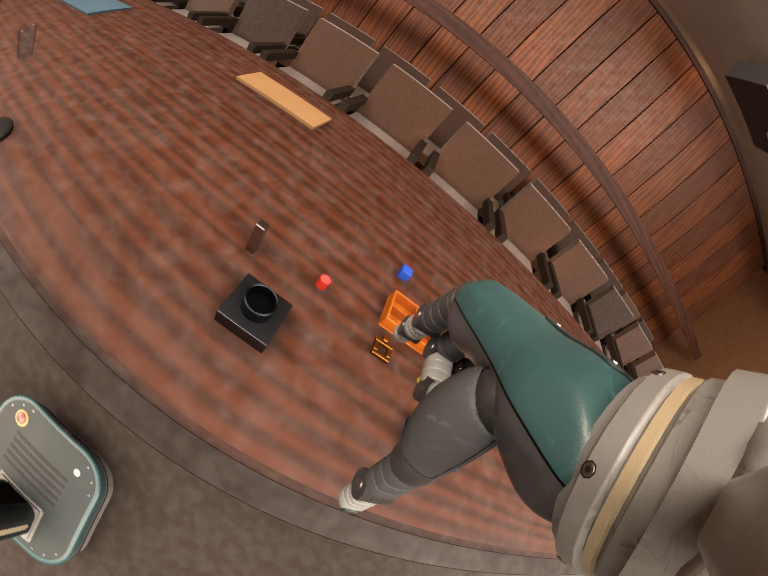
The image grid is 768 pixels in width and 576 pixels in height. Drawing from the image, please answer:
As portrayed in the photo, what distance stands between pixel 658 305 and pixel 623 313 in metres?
1.452

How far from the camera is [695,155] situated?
186.0 cm

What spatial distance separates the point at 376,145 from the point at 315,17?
6.383 ft

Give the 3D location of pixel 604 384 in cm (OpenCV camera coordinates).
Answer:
(5.5, 2.4, 6.4)

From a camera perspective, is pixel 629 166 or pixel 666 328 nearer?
pixel 629 166

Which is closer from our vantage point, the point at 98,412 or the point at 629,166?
the point at 98,412

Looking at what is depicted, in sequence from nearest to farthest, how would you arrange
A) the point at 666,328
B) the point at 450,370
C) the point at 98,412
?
1. the point at 450,370
2. the point at 98,412
3. the point at 666,328

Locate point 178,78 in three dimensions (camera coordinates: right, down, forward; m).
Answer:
(-0.635, -0.648, 0.699)

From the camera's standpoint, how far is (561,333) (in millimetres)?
93

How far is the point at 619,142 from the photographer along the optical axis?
7.008 ft

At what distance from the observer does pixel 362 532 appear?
391 millimetres

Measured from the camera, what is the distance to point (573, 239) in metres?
2.661

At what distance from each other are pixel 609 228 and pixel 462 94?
1961mm

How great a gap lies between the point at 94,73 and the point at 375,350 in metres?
1.100

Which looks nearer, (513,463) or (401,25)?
(513,463)

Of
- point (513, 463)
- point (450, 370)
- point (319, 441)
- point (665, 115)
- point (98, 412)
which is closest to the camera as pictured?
point (513, 463)

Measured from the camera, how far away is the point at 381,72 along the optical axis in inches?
86.31

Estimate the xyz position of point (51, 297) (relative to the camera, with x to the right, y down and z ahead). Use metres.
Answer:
(-0.485, 0.014, 0.287)

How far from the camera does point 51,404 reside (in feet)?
1.985

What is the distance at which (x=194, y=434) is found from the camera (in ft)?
1.125

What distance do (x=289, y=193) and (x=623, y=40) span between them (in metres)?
2.992

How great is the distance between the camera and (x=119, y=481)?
2.128 feet

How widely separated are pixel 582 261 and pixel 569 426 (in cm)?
258.4
